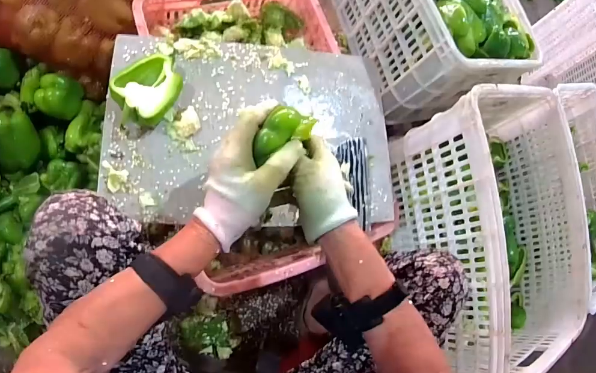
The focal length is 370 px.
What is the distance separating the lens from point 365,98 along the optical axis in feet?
2.062

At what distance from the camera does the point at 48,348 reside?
0.798 ft

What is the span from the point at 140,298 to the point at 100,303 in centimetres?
3.7

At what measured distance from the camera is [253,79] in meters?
0.570

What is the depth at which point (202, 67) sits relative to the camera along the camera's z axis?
1.766 ft

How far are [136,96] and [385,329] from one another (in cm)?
42.1

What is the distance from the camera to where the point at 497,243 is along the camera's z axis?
18.82 inches

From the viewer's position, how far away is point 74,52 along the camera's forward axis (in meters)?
0.568

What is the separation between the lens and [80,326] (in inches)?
10.48

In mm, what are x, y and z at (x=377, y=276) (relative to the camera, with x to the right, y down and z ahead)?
(83, 92, 364)

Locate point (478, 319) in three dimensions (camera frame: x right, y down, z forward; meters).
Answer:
(0.303, 0.225, 0.527)

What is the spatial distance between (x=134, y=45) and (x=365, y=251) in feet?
1.477

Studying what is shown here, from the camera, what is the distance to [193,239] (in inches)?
13.16

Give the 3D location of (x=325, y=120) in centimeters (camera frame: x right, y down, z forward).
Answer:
(4.6, -10.6, 59.9)

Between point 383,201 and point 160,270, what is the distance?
1.298ft

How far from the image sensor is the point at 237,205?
1.117 feet
